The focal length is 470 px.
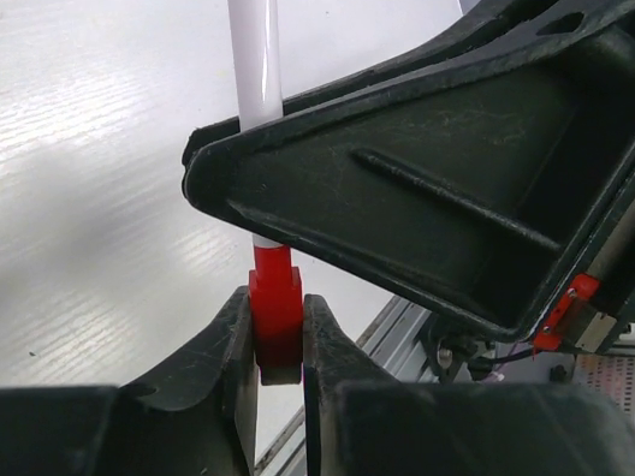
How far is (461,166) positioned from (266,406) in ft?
0.778

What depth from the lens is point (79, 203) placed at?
0.721 ft

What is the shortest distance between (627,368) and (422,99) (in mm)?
807

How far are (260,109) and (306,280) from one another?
24.5 centimetres

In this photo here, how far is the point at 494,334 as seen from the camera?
10.5 cm

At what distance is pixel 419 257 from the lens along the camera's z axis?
0.353ft

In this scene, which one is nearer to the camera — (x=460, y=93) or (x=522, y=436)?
(x=522, y=436)

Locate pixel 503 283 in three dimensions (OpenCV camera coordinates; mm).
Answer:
(42, 10, 108)

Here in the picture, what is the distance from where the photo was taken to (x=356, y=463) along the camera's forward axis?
0.031 meters

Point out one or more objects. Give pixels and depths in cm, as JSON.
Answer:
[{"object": "stubby red plastic cap", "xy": [274, 296], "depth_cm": 11.6}]

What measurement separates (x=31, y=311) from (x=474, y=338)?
417 millimetres

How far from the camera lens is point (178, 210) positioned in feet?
0.857

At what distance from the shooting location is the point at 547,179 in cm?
10.5

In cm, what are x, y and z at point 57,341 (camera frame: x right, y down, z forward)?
(-11.8, 4.7, 20.6)

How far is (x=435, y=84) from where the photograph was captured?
0.093m

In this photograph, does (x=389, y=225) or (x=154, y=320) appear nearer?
(x=389, y=225)

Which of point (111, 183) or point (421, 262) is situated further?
point (111, 183)

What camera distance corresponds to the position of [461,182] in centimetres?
10.3
